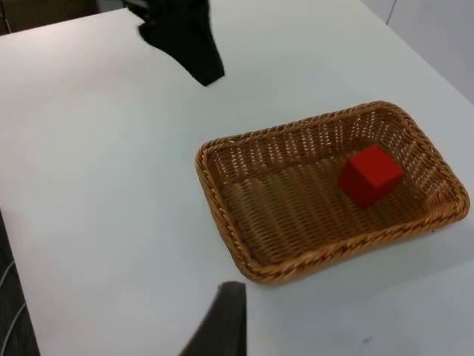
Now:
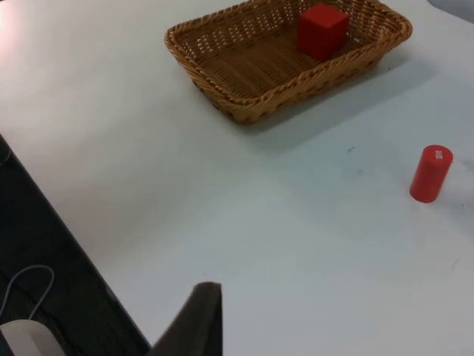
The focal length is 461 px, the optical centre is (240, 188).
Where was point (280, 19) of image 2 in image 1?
[328, 141]
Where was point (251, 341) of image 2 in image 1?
out of view
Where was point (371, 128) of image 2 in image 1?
[394, 313]
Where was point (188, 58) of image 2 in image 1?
[214, 193]
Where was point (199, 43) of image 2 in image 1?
[233, 159]
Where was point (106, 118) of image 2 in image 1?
[115, 225]
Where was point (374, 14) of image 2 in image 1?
[431, 169]
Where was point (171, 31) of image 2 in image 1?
[204, 149]
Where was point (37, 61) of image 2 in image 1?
[60, 124]
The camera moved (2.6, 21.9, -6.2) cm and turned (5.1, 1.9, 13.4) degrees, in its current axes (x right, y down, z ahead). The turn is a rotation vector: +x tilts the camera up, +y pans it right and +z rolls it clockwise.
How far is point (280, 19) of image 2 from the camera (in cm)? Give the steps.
Match in image 1: (328, 141)
Lens distortion: small
With the camera's turn undone = (328, 141) rotated by (-5.1, -1.9, -13.4) degrees = (303, 165)
Parallax in y = 165 - 19 = 146 px
Pixels from centre = 165 - 188 = -23 px
Depth = (focal length · move down - pixels from centre · move ahead) / parallax = (461 · 21.9 - (-23) · (-6.2)) / 146 = (10095.9 - 142.6) / 146 = 9953.3 / 146 = 68.2 cm
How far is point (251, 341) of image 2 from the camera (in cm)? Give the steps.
Match in image 1: out of view, so can't triangulate
Estimated depth ≈ 40.1 cm
